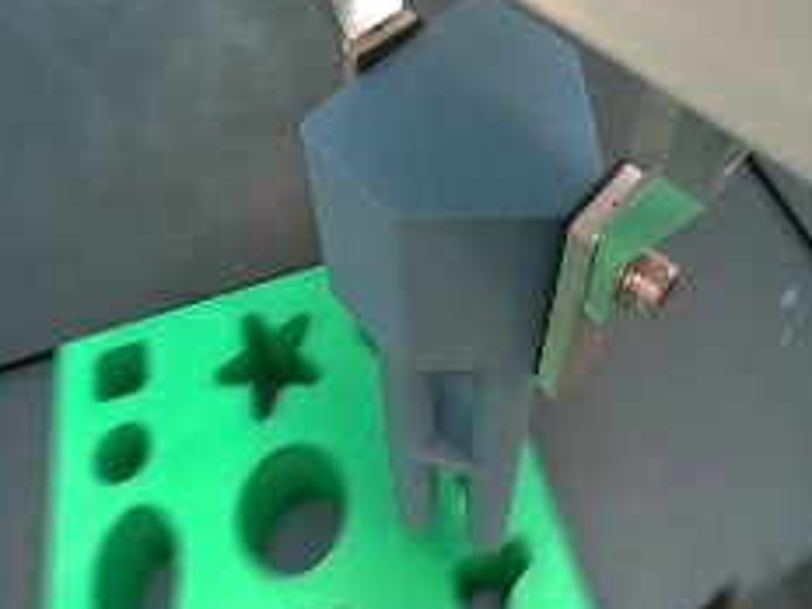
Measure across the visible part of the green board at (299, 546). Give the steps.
Actual size ≈ 24.4 cm
Opposite edges: (50, 546), (565, 546)
Size in the image = 565 − 50 = 515 px
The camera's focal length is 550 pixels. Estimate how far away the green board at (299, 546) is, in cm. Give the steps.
Distance from the camera = focal length × actual size ÷ size in the image = 550 × 24.4 ÷ 515 = 26.1 cm
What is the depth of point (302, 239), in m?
0.390
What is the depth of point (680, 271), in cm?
41.1
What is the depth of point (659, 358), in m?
0.376
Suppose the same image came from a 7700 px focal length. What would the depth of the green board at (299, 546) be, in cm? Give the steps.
Distance from the camera = focal length × actual size ÷ size in the image = 7700 × 24.4 ÷ 515 = 364.8 cm
